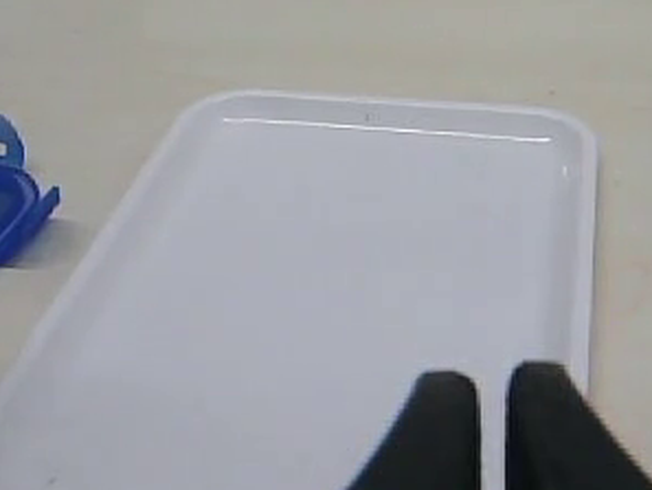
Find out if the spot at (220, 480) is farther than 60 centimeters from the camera No
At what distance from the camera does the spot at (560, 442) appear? 9.4 centimeters
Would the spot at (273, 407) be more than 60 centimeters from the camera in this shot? No
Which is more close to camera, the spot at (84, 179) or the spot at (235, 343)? The spot at (235, 343)
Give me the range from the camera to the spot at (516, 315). 42.1 centimeters
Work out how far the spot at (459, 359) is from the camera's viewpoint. 40.4 centimeters
